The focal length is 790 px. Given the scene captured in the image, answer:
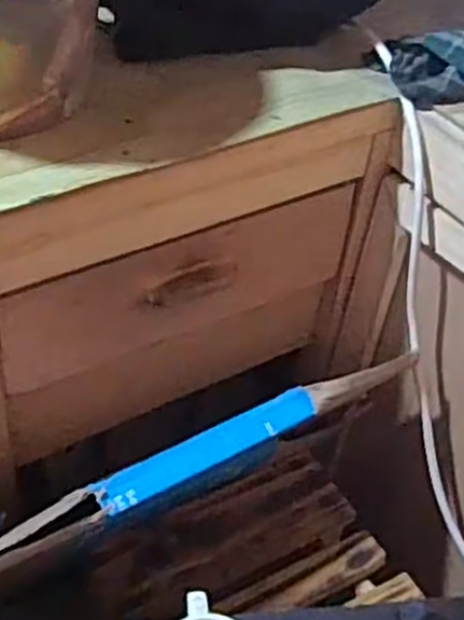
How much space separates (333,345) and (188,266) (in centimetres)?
31.4

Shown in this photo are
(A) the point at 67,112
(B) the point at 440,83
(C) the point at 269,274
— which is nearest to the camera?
(A) the point at 67,112

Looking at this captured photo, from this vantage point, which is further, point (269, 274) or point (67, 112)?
point (269, 274)

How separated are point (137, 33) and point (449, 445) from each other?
58.0 centimetres

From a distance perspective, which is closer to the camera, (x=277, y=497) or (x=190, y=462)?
(x=190, y=462)

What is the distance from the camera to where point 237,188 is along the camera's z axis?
30.01 inches

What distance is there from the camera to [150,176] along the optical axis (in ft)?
2.30

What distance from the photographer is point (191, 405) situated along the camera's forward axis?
103.4 cm

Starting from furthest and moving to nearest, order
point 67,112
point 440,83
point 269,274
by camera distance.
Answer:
point 269,274, point 440,83, point 67,112

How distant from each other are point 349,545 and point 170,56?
572 mm

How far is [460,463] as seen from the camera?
0.95 metres

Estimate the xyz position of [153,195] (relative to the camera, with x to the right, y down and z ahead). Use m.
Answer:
(-0.072, -0.104, 0.713)

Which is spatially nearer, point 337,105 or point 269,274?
point 337,105

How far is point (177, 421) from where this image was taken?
1032mm

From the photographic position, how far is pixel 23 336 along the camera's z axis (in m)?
0.74

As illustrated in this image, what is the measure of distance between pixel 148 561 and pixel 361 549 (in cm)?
23.8

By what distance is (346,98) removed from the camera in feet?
2.63

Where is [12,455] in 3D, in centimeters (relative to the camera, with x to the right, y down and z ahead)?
(-24.2, 15.9, 86.2)

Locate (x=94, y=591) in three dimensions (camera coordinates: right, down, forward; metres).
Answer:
(-0.147, 0.294, 0.845)

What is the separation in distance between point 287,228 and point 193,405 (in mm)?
302

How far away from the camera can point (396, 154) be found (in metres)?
0.86

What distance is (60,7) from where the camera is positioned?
2.132 ft

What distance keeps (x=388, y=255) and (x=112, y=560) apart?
0.45m
